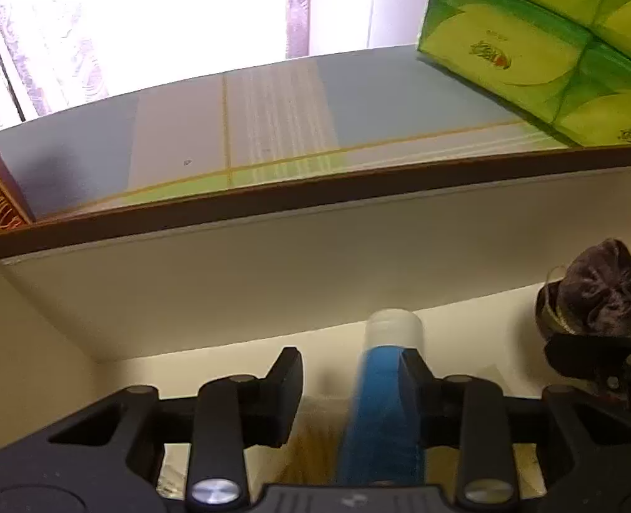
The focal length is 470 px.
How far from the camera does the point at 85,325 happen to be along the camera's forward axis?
7.47 inches

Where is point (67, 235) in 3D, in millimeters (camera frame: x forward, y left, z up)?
(140, 83, 6)

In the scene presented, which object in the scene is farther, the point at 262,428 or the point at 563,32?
the point at 563,32

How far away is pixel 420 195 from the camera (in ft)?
0.51

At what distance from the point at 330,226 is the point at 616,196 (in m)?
0.14

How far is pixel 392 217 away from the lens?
16.2cm

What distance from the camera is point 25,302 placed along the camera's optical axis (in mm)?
160

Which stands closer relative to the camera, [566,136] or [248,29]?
[566,136]

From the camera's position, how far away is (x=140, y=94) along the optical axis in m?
0.34

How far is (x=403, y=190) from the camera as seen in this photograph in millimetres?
152

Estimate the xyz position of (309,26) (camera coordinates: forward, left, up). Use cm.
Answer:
(116.8, 2.5, 62.8)

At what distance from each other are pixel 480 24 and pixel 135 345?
318mm

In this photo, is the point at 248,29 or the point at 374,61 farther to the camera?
the point at 248,29

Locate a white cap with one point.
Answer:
(395, 329)

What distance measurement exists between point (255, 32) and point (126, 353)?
115.1 cm

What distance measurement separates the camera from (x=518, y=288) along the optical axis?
250 millimetres

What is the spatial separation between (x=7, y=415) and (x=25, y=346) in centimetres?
3.3

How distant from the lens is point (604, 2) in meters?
0.23
